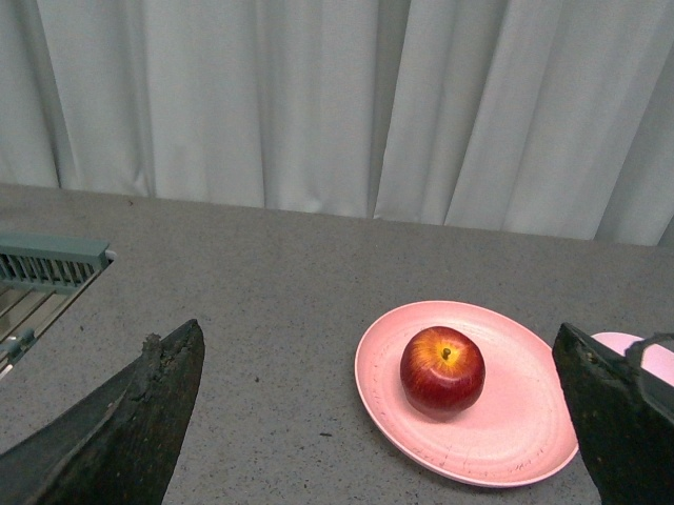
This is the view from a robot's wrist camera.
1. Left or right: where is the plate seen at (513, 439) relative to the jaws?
Right, that's it.
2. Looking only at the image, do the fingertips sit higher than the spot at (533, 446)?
Yep.
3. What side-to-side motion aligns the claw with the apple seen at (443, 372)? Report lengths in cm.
I'd say 8.7 centimeters to the right.
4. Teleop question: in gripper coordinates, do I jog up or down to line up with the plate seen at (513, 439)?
Move the gripper down.
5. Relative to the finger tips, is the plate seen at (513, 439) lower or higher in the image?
In the image, the plate seen at (513, 439) appears lower than the finger tips.
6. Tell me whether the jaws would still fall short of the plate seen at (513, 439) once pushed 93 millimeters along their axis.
yep
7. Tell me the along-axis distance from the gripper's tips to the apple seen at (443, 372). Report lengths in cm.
Around 19.6 centimeters to go.
